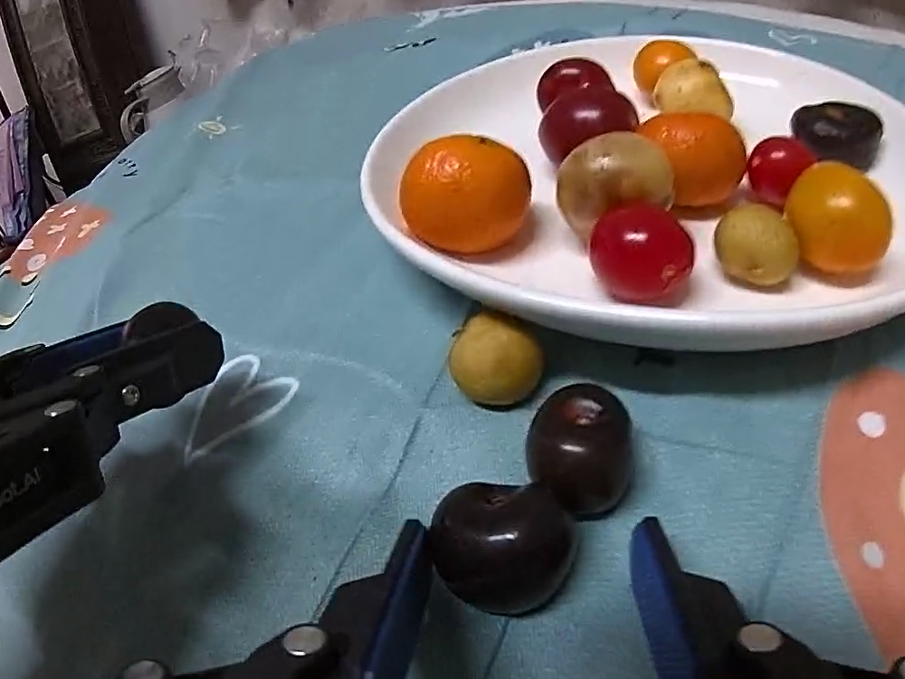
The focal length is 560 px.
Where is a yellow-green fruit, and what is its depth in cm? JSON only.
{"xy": [496, 363], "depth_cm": 15.0}
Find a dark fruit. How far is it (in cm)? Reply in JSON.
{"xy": [576, 444], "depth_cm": 12.5}
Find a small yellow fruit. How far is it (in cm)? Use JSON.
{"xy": [687, 85], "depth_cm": 22.2}
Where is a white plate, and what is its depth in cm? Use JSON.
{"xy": [506, 118], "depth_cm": 26.5}
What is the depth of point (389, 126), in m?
0.228
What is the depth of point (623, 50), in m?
0.278
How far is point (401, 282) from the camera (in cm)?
20.4
